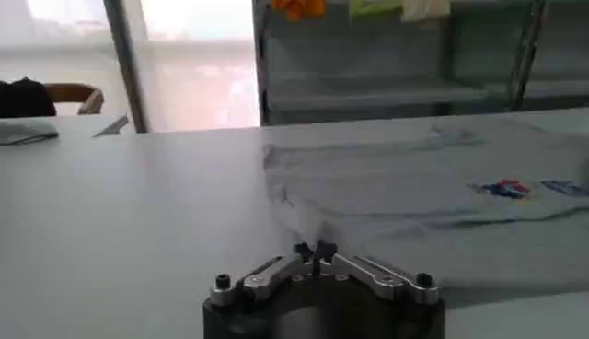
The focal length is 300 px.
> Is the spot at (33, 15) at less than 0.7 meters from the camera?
no
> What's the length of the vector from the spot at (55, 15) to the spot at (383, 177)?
That's roughly 1.868 meters.
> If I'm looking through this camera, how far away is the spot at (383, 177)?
It's about 0.418 meters away.
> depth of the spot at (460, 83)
Approximately 1.413 meters.
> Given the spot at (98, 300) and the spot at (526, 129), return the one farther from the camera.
The spot at (526, 129) is more distant.
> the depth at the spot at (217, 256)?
Roughly 0.282 meters.
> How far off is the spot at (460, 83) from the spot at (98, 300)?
Around 1.587 meters, point to point.
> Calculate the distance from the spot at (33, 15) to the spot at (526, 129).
Around 2.075 meters, point to point.
